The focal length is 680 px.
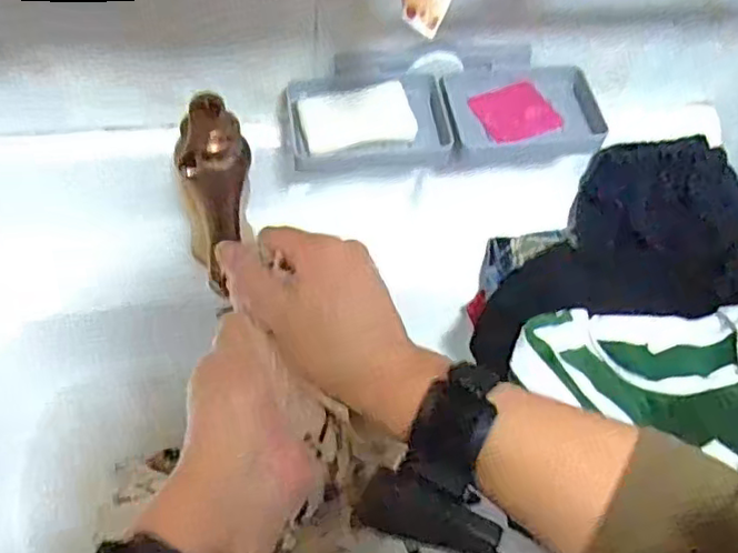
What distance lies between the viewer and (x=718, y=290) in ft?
2.074

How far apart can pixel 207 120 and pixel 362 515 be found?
0.324 meters

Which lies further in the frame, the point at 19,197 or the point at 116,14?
the point at 19,197

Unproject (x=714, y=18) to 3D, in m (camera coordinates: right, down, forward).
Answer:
(0.312, -0.233, 0.612)

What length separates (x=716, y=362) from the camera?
24.39 inches

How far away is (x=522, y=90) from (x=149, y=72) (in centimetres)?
32.9

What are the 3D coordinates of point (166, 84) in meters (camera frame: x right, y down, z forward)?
(-0.181, -0.171, 0.606)

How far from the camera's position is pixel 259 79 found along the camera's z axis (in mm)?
616

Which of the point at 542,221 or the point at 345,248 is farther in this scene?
the point at 542,221

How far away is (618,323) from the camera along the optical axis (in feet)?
2.073

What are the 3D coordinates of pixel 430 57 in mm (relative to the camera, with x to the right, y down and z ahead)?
(53, -188, 581)

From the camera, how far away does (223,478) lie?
29.5 cm

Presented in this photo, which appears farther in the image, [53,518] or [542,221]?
[542,221]

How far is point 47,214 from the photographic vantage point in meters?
0.665

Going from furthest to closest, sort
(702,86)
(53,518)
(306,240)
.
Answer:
(702,86)
(53,518)
(306,240)

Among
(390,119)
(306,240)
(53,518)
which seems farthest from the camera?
(53,518)

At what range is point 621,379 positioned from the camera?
2.000 ft

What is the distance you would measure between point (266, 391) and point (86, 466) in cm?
43.0

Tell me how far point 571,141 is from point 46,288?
0.511m

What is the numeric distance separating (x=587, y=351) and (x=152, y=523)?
44.8 centimetres

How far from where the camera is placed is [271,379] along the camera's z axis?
342mm

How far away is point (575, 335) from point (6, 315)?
53.2 cm

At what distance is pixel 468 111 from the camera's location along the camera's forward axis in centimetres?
57.4
